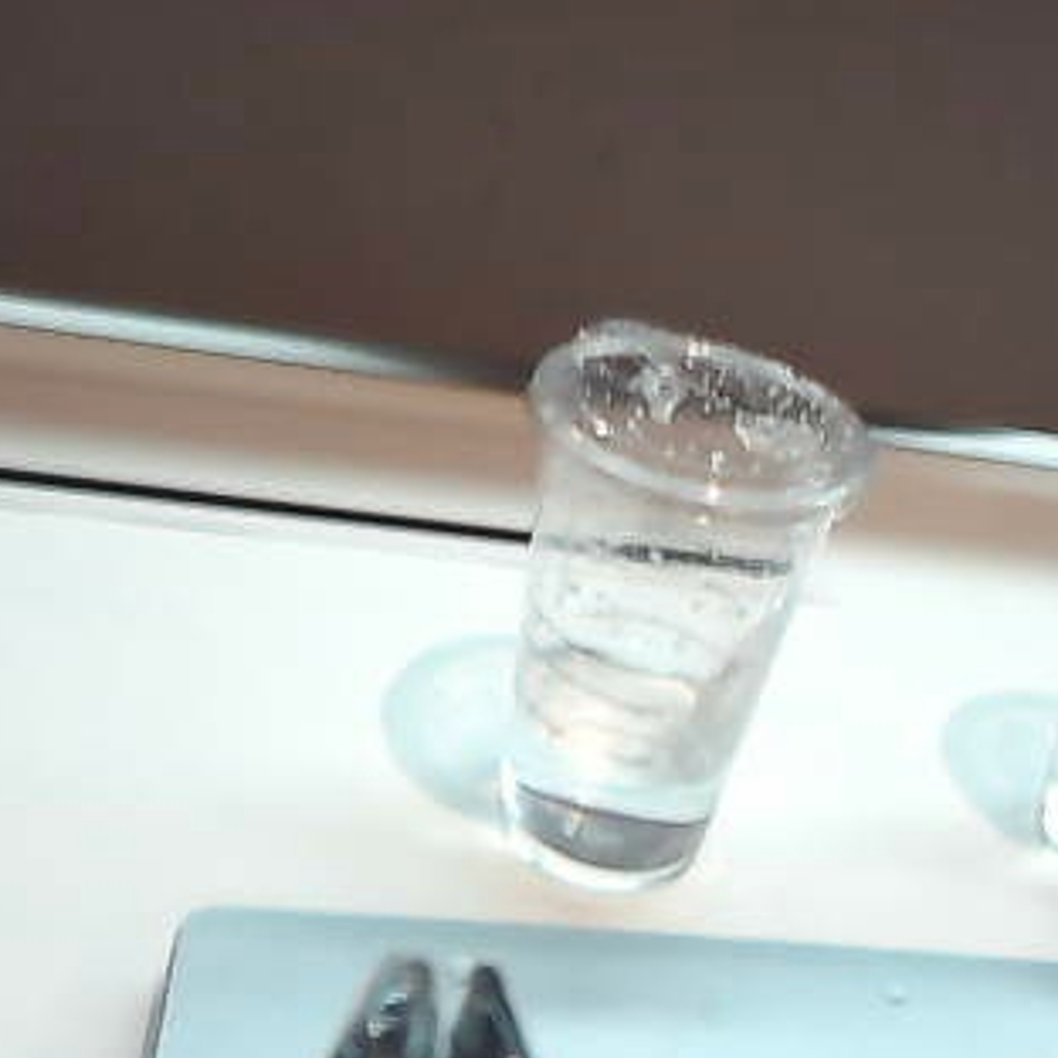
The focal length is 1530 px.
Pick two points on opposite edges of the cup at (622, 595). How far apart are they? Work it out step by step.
Physical size: about 16.4 cm
Opposite edges: (512, 839), (734, 348)
Size in pixels = sqrt((734 - 512)^2 + (839 - 348)^2) = 539 px
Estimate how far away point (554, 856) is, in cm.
46.0
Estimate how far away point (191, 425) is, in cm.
66.1
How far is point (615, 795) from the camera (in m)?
0.443
